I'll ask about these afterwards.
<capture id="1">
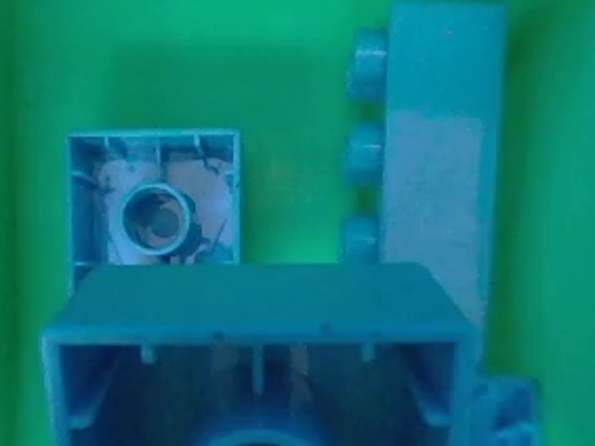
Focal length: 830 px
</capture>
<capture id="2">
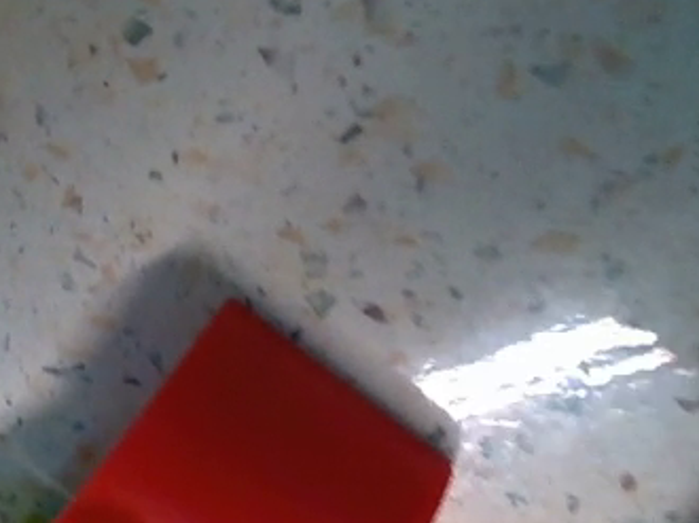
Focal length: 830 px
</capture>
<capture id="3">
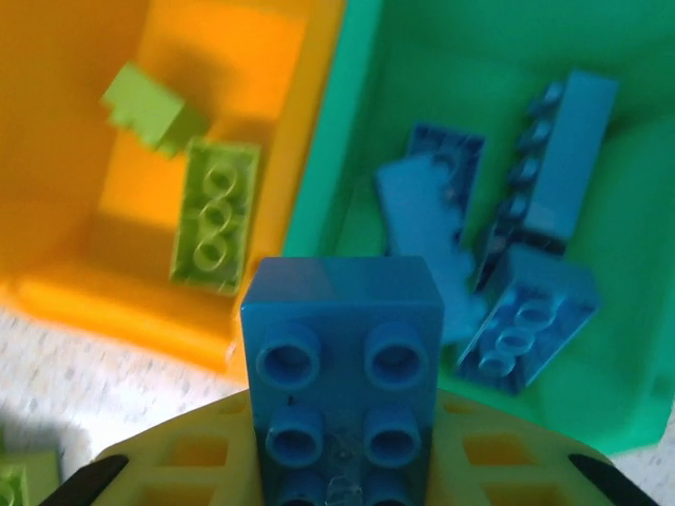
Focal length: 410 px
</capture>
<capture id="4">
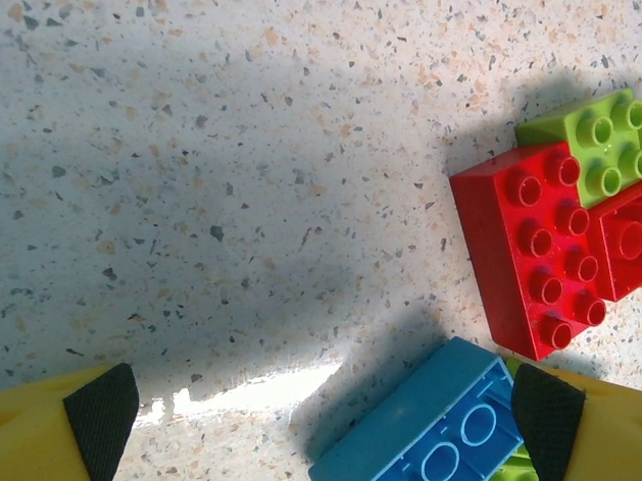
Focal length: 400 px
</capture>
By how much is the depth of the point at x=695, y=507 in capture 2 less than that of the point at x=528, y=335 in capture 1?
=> 5.3 cm.
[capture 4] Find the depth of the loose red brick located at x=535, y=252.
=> Around 11.9 cm.
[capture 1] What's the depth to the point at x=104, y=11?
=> Around 17.2 cm.
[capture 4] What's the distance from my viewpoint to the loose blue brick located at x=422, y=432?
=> Around 10.7 cm.
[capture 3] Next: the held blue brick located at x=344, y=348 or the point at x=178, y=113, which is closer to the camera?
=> The held blue brick located at x=344, y=348.
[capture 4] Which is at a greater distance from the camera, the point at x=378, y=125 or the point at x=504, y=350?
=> The point at x=504, y=350.
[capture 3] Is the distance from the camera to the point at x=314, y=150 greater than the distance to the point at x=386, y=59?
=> No.
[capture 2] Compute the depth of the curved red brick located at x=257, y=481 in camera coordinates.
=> Around 8.3 cm.
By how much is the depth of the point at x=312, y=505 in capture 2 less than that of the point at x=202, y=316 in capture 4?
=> 2.2 cm.
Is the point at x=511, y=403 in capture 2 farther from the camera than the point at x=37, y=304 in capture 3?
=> No.
